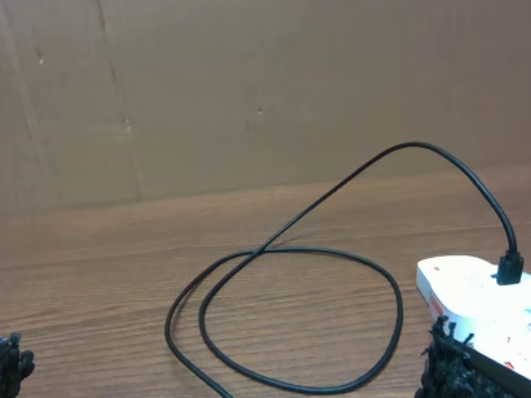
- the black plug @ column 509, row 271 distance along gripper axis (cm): 16.7
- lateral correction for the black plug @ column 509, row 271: right
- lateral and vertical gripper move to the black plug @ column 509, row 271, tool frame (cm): 19.1 right; 8.8 down
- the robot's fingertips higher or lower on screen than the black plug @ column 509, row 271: lower
